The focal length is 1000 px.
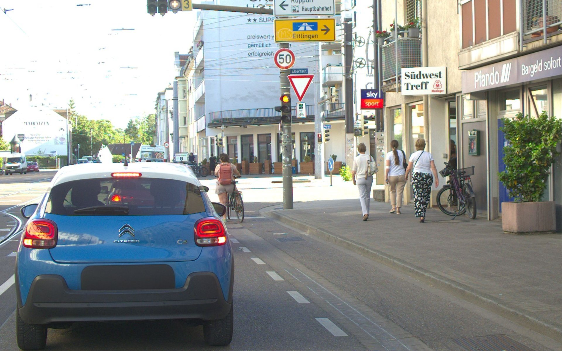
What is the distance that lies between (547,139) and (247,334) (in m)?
8.73

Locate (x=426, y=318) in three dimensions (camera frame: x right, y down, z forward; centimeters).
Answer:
(140, 139, 956)

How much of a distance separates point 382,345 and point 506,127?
11656 mm

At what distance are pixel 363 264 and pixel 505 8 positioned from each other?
18.7 feet

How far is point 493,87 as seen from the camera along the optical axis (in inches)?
716

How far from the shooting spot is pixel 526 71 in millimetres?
16559

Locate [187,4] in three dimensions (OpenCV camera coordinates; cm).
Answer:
(-248, -449, 2712)

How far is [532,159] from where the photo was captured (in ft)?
52.0

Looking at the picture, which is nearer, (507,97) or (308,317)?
(308,317)

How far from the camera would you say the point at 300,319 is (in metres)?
9.59

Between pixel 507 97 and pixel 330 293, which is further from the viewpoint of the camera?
pixel 507 97

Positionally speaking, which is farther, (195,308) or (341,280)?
(341,280)

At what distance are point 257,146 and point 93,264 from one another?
7025cm

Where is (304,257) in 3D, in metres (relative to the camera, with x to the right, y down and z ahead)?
(0.40, 1.31, 15.43)

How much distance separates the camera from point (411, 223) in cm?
1966

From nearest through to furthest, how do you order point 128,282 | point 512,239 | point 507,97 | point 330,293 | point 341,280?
point 128,282 → point 330,293 → point 341,280 → point 512,239 → point 507,97

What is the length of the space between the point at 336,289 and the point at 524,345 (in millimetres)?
3976

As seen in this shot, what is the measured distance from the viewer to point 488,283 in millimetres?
11095

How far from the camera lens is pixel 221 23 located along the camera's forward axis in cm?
7814

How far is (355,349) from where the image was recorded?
26.5ft

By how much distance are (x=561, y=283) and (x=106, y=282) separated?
5.44m

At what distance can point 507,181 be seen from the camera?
1925 cm

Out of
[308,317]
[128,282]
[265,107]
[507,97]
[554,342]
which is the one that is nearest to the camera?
[128,282]
